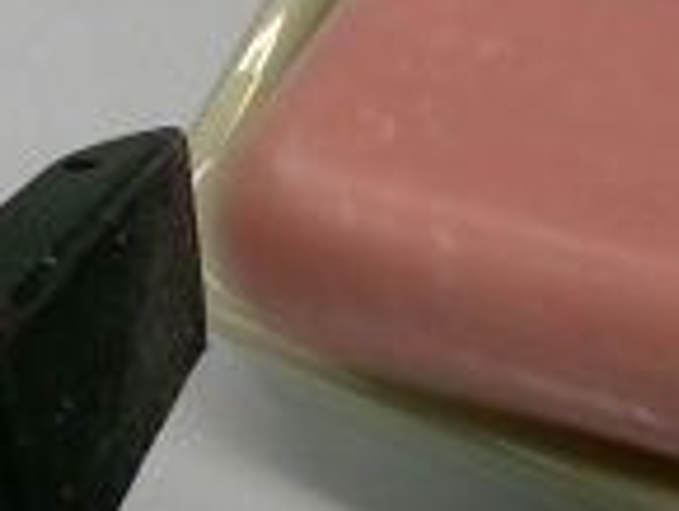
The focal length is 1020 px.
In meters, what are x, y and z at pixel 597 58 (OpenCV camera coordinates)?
(0.029, -0.022, 0.111)

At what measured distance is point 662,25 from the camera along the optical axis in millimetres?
110

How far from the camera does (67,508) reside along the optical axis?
0.079 metres

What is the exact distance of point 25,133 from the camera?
0.189 meters

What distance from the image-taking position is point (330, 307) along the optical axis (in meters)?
0.120

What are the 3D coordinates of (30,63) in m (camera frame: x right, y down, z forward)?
(-0.055, -0.035, 0.194)

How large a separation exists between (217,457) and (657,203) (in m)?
0.082

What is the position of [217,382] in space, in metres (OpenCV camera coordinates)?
(-0.017, 0.019, 0.162)

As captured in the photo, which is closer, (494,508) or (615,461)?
(615,461)

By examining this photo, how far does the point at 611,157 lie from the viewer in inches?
4.19

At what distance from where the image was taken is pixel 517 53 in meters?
0.114

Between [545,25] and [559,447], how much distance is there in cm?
4.8

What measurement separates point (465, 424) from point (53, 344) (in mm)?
60

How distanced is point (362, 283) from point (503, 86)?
27mm

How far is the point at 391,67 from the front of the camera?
0.388 ft

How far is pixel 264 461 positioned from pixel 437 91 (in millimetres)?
67

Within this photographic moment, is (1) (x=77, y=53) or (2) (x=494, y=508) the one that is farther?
(1) (x=77, y=53)

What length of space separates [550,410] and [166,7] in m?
0.114

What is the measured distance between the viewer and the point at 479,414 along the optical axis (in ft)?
0.398

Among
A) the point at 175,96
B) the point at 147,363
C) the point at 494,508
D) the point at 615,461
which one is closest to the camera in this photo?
the point at 147,363

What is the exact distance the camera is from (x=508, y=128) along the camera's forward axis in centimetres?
11.1

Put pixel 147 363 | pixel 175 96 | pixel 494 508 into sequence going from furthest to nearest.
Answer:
pixel 175 96
pixel 494 508
pixel 147 363

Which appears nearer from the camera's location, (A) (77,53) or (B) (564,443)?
(B) (564,443)
